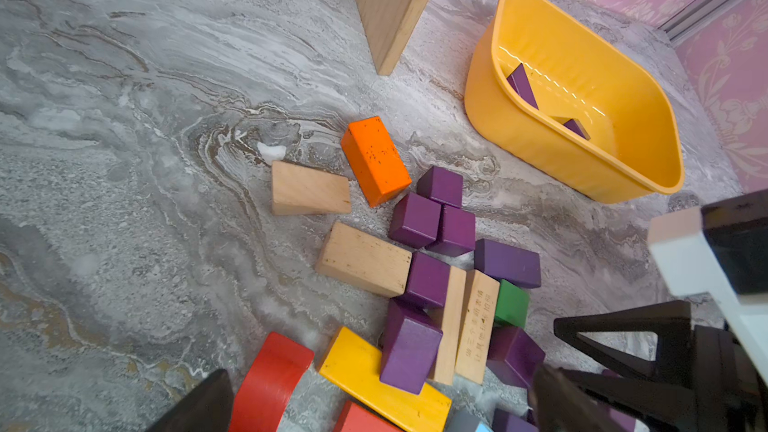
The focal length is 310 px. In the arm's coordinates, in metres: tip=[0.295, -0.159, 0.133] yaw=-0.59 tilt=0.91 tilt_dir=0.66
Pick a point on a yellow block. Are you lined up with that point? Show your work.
Yellow block: at (348, 366)
Where the gripper would land, going straight down: (317, 359)
Error right in the picture ≈ 0.019 m
Error up in the picture ≈ -0.004 m
Picture right, in the arm's axes = (cos(yaw), sin(yaw)) = (cos(-0.59), sin(-0.59)) = (0.831, -0.556)
Picture up, in the arm's axes = (-sin(yaw), cos(yaw)) = (0.556, 0.831)
Move = error right × picture right + error up × picture up = 0.019 × (0.831, -0.556) + (-0.004) × (0.556, 0.831) = (0.014, -0.014) m
Target = tip + move = (0.295, -0.159) + (0.014, -0.014) = (0.309, -0.173) m
Length of the move = √(0.014² + (-0.014)²) = 0.01980 m
Lined up (within 0.02 m)? 0.01980 < 0.02, so yes
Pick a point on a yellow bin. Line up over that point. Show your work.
Yellow bin: at (590, 84)
Where the gripper would land, going straight down: (317, 359)
Error right in the picture ≈ 0.319 m
Error up in the picture ≈ 0.288 m
Picture right, in the arm's axes = (cos(yaw), sin(yaw)) = (cos(-0.59), sin(-0.59)) = (0.831, -0.556)
Picture up, in the arm's axes = (-sin(yaw), cos(yaw)) = (0.556, 0.831)
Move = error right × picture right + error up × picture up = 0.319 × (0.831, -0.556) + 0.288 × (0.556, 0.831) = (0.425, 0.062) m
Target = tip + move = (0.295, -0.159) + (0.425, 0.062) = (0.720, -0.097) m
Length of the move = √(0.425² + 0.062²) = 0.429 m
Lined up before moving (within 0.02 m)? 0.429 ≥ 0.02, so no
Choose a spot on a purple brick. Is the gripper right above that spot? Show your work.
Purple brick: at (503, 262)
Where the gripper would land, going straight down: (317, 359)
Error right in the picture ≈ 0.153 m
Error up in the picture ≈ 0.068 m
Picture right, in the arm's axes = (cos(yaw), sin(yaw)) = (cos(-0.59), sin(-0.59)) = (0.831, -0.556)
Picture up, in the arm's axes = (-sin(yaw), cos(yaw)) = (0.556, 0.831)
Move = error right × picture right + error up × picture up = 0.153 × (0.831, -0.556) + 0.068 × (0.556, 0.831) = (0.165, -0.029) m
Target = tip + move = (0.295, -0.159) + (0.165, -0.029) = (0.460, -0.188) m
Length of the move = √(0.165² + (-0.029)²) = 0.168 m
Lined up (within 0.02 m)? 0.168 ≥ 0.02, so no
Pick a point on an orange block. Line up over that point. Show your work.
Orange block: at (366, 143)
Where the gripper would land, going straight down: (317, 359)
Error right in the picture ≈ 0.024 m
Error up in the picture ≈ 0.142 m
Picture right, in the arm's axes = (cos(yaw), sin(yaw)) = (cos(-0.59), sin(-0.59)) = (0.831, -0.556)
Picture up, in the arm's axes = (-sin(yaw), cos(yaw)) = (0.556, 0.831)
Move = error right × picture right + error up × picture up = 0.024 × (0.831, -0.556) + 0.142 × (0.556, 0.831) = (0.099, 0.105) m
Target = tip + move = (0.295, -0.159) + (0.099, 0.105) = (0.394, -0.054) m
Length of the move = √(0.099² + 0.105²) = 0.144 m
Lined up before moving (within 0.02 m)? 0.144 ≥ 0.02, so no
